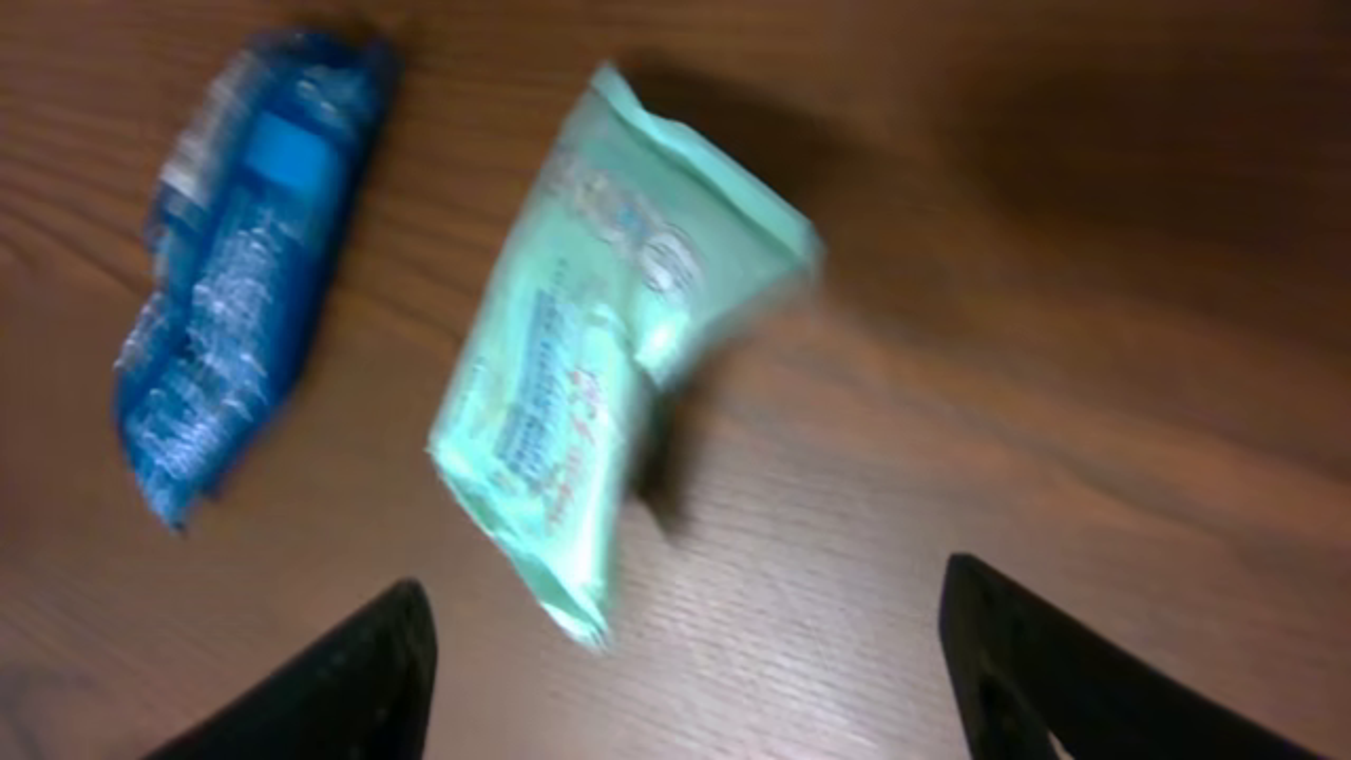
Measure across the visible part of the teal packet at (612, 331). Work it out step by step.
Actual size ≈ 10.9 cm
Edges: (496, 541), (715, 149)
Size in the image = √((715 − 496)² + (541 − 149)²) = 449 px
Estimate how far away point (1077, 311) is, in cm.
15.7
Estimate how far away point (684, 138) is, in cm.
15.5
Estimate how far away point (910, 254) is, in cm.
16.9
